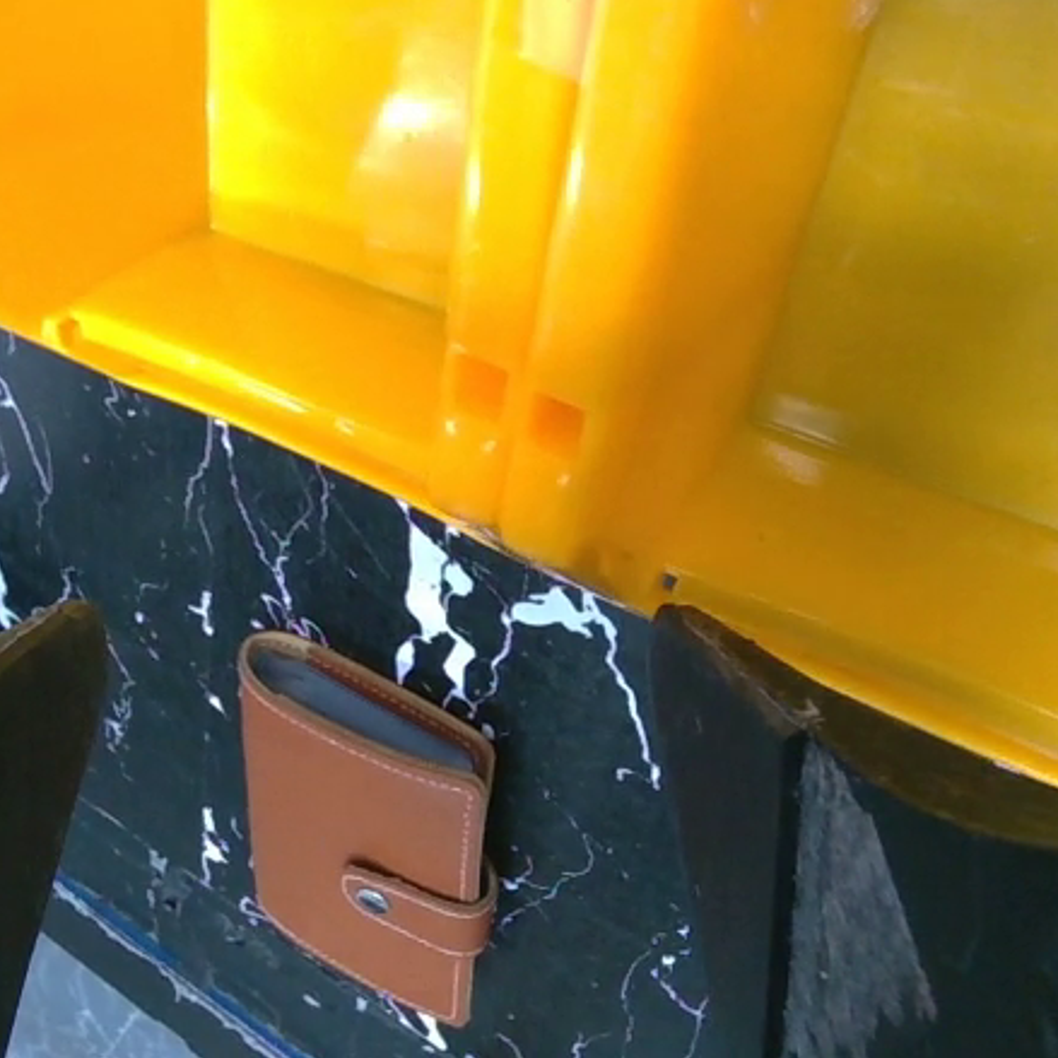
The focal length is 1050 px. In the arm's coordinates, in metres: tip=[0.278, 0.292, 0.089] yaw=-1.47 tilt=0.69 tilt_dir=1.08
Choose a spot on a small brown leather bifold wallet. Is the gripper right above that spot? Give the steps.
Small brown leather bifold wallet: at (367, 767)
Spot straight below the gripper: (586, 440)
Error right in the picture ≈ -0.040 m
Error up in the picture ≈ -0.090 m
Picture right, in the arm's axes = (cos(yaw), sin(yaw)) = (cos(-1.47), sin(-1.47)) = (0.101, -0.995)
Picture up, in the arm's axes = (-sin(yaw), cos(yaw)) = (0.995, 0.101)
Move = error right * picture right + error up * picture up = -0.040 * (0.101, -0.995) + (-0.090) * (0.995, 0.101) = (-0.094, 0.031) m
New position = tip + move = (0.278, 0.292) + (-0.094, 0.031) = (0.184, 0.323) m
Distance to move = sqrt((-0.094)^2 + 0.031^2) = 0.099 m
Lined up (within 0.02 m)? 0.099 >= 0.02, so no
